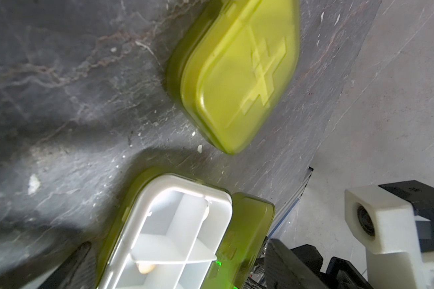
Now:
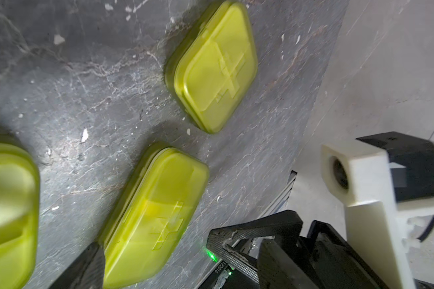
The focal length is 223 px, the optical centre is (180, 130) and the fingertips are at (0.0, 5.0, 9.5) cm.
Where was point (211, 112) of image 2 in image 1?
[235, 129]
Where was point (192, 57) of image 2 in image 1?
[212, 49]
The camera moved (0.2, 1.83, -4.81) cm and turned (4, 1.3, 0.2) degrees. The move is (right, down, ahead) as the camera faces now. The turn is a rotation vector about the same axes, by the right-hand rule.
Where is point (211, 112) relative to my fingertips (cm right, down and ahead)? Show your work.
In image 1: (235, 129)
Lens distortion: small
Corrected for the turn = (235, 129) rotated by (-4, -1.3, -0.2) degrees = (230, 144)
Shift in y = 144 - 112 = 32 px
Pixels from centre = 144 - 130 = 14 px
Depth = (focal length * move down - pixels from centre * move ahead) / shift = (223 * 1.83 - 14 * (-4.81)) / 32 = (408.09 - (-67.34)) / 32 = 475.43 / 32 = 14.9 cm
Right of the camera = (x - centre x) * depth / focal length = (211 - 180) * 14.9 / 223 = 2.1 cm
Down from the camera = (y - centre y) * depth / focal length = (112 - 130) * 14.9 / 223 = -1.2 cm
From the fingertips = (right, down, depth) - fingertips = (2.1, -1.2, 14.9) - (0.0, 5.0, 9.5) = (2.1, -6.2, 5.4) cm
Between the fingers? no
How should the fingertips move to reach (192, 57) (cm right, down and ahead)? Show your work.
In image 1: (212, 49)
Lens distortion: small
Corrected for the turn = (212, 49) rotated by (-4, -1.3, -0.2) degrees = (206, 66)
Shift in x = 206 - 192 = 14 px
Pixels from centre = 206 - 180 = 26 px
Depth = (focal length * move right - pixels from centre * move ahead) / shift = (223 * 0.2 - 26 * (-4.81)) / 14 = (44.6 - (-125.06)) / 14 = 169.66 / 14 = 12.1 cm
Right of the camera: about 0.7 cm
Down from the camera: about -3.7 cm
From the fingertips = (right, down, depth) - fingertips = (0.7, -3.7, 12.1) - (0.0, 5.0, 9.5) = (0.7, -8.7, 2.6) cm
Between the fingers? no
